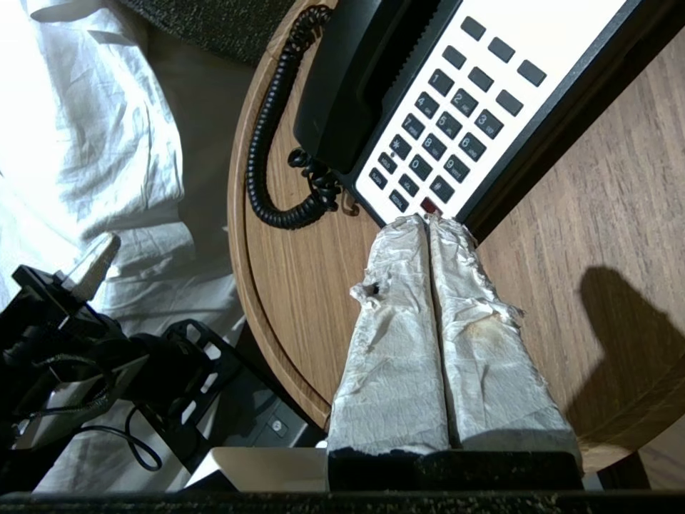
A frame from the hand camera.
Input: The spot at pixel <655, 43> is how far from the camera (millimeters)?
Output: 221 millimeters or so.
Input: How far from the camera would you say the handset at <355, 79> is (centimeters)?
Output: I'd say 27.1 centimeters.
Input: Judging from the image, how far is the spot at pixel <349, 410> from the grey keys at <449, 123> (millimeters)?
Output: ~221 millimeters
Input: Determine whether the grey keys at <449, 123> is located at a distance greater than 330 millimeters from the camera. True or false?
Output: false
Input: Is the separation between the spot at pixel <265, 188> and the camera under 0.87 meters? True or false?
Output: true
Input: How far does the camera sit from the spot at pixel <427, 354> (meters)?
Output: I'd say 0.081 meters.
